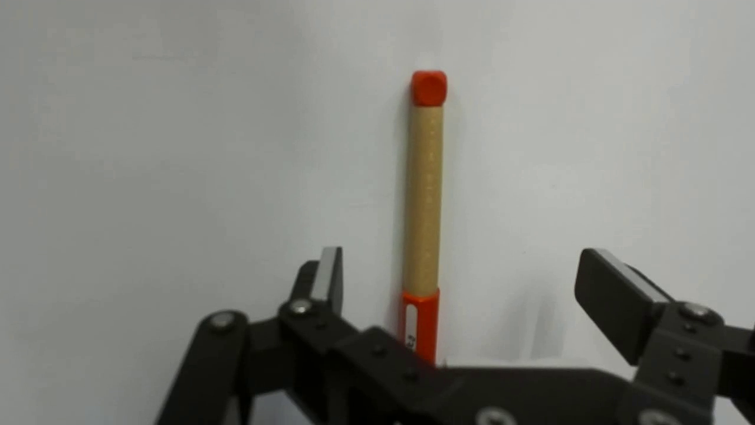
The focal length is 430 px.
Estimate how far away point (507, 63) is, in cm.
15.3
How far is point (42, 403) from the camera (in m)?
0.209
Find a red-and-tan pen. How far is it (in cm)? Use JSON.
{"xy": [417, 325], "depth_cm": 17.3}
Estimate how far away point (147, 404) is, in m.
0.209
